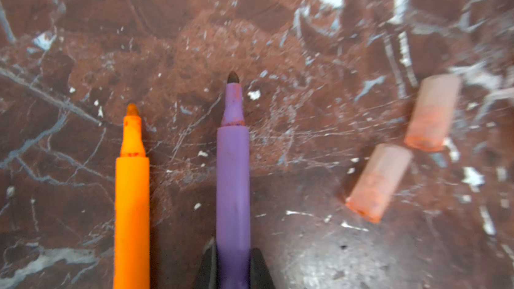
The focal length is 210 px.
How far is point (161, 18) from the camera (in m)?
0.122
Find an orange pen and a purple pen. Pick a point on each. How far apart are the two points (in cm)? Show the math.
Orange pen: at (132, 188), depth ≈ 9.7 cm
Purple pen: at (232, 224), depth ≈ 8.6 cm
Offset across the image ≈ 4.8 cm
Depth offset = 9.7 − 8.6 = 1.1 cm
Total distance = √(offset across the image² + depth offset²) = √(4.8² + 1.1²) = 4.9 cm
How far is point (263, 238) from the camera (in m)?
0.108
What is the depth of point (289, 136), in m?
0.115
